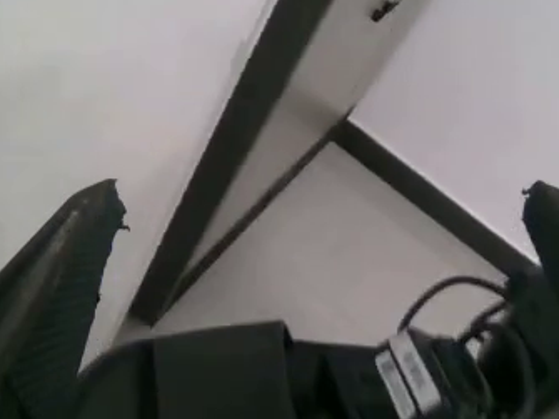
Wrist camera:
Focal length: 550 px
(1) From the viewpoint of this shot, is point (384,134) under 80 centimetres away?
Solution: No.
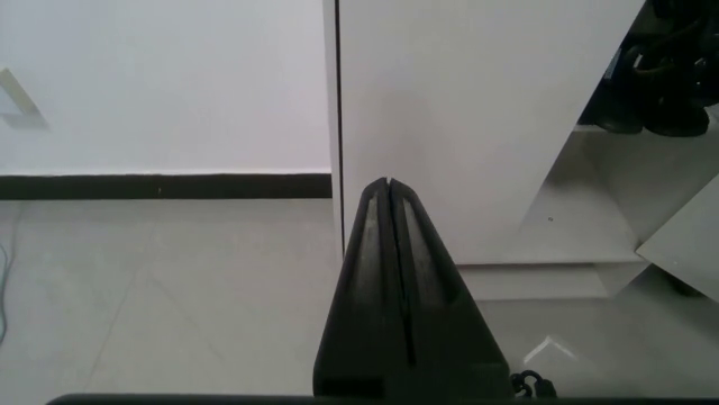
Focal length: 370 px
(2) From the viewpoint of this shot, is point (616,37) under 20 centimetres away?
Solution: No.
